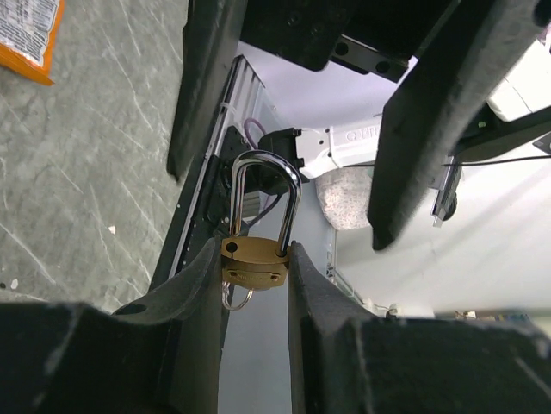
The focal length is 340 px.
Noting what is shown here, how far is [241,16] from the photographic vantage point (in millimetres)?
108

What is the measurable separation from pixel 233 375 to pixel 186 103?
50.7 centimetres

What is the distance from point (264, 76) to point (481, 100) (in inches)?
27.90

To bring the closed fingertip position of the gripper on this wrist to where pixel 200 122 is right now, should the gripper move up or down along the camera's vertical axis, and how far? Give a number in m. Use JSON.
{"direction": "up", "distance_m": 0.042}

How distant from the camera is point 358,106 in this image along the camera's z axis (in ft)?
2.584

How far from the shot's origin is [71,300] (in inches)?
12.70

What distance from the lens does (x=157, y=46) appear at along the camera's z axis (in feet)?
1.599

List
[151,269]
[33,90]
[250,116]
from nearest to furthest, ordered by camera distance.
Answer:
[33,90]
[151,269]
[250,116]

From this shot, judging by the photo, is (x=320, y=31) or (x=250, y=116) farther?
(x=250, y=116)

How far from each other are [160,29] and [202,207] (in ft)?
0.893

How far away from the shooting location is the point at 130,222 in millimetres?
397

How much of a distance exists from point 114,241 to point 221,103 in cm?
34.5

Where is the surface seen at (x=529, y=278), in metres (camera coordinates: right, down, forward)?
(1.227, 0.331, 1.600)

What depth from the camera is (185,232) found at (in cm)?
47.8

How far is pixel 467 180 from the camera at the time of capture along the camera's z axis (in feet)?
3.584

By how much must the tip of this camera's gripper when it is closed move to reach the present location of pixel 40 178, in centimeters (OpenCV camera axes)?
(-21.5, -4.6, 16.7)

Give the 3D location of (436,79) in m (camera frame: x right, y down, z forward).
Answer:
(0.050, -0.040, 0.103)

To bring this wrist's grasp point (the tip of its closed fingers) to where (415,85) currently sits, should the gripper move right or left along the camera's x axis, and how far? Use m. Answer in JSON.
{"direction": "right", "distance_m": 0.055}

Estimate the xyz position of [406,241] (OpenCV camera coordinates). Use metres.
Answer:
(0.577, 0.143, 1.466)

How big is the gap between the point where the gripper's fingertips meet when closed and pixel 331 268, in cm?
82.8

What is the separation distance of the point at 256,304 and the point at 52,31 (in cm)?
47.6

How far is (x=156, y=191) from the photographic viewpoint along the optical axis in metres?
0.440

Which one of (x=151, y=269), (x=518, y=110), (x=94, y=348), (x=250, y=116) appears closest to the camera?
(x=94, y=348)

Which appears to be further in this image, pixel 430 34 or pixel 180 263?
pixel 180 263

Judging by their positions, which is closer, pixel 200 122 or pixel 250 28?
pixel 200 122

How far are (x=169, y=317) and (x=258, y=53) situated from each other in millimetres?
725

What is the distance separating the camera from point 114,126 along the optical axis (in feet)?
1.309
